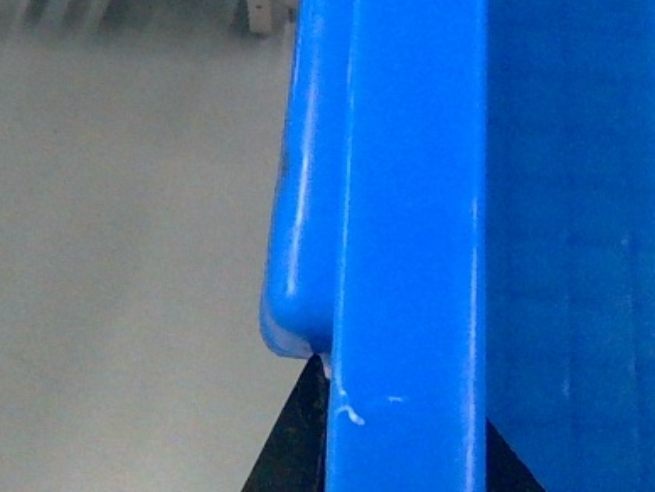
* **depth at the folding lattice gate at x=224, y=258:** Not in this picture
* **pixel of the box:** x=630, y=229
